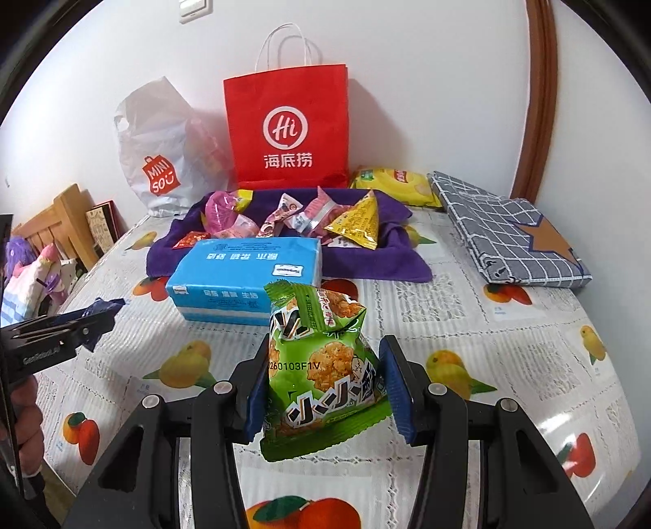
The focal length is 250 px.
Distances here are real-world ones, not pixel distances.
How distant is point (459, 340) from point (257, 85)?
0.490 m

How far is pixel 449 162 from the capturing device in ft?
1.650

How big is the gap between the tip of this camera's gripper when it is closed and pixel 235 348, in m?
0.139

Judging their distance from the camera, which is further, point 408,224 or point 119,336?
point 408,224

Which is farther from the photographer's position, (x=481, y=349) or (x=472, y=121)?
(x=472, y=121)

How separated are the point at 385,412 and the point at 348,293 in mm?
193

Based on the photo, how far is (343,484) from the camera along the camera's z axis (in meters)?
0.129

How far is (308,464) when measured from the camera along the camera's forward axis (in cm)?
14.1

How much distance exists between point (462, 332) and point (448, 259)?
129 mm

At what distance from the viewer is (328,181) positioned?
1.467 ft

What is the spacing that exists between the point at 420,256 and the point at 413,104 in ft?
1.204

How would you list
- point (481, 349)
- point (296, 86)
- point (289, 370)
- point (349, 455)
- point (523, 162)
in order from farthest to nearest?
point (523, 162) → point (296, 86) → point (481, 349) → point (349, 455) → point (289, 370)

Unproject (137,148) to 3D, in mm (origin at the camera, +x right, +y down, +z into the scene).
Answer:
(-389, -260, 343)

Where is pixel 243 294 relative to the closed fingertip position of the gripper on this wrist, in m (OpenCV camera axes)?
(-0.078, -0.021, 0.084)

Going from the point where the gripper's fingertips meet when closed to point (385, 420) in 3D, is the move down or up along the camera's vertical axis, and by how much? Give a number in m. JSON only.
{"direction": "down", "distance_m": 0.072}

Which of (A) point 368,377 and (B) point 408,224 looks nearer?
(A) point 368,377

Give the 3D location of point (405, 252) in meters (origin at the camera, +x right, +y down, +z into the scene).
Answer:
(0.090, -0.029, 0.291)

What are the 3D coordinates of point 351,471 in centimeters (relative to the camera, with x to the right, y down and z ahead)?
(1.4, 13.6, 13.6)

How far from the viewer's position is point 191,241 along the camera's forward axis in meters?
0.311

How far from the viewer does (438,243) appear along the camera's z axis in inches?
14.17

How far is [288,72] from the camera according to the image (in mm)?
318

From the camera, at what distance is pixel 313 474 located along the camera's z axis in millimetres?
136

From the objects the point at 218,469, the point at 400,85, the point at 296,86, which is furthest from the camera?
the point at 400,85

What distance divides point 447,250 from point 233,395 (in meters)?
0.350

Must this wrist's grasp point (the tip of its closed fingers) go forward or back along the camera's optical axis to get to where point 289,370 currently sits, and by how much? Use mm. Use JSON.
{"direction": "back", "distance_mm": 46}

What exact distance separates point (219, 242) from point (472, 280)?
0.316m

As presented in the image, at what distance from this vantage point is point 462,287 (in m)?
0.282
